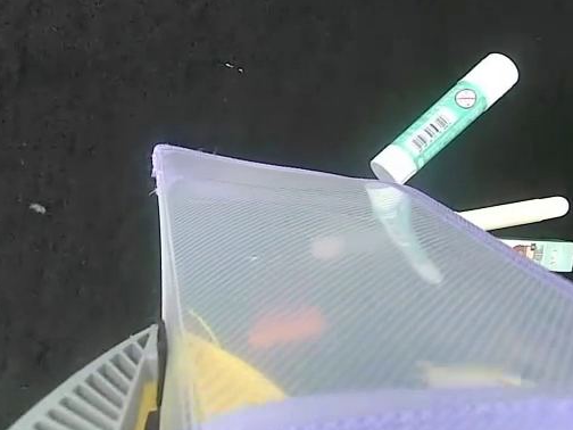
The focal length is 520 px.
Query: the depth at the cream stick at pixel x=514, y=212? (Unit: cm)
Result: 27.6 cm
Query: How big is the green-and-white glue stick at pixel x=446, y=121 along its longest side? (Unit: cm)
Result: 8.7 cm
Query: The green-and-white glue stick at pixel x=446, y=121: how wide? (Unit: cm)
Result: 2.0 cm
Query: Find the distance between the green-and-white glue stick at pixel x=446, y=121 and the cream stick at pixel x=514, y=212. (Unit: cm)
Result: 6.2 cm
